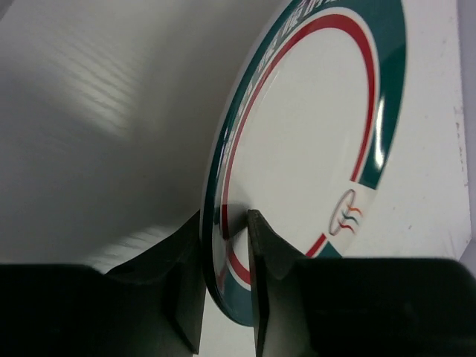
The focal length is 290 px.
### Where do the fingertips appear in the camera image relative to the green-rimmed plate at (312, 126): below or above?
below

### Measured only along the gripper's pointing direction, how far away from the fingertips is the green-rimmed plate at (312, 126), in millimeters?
56 mm

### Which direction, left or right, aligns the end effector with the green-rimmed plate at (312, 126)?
right

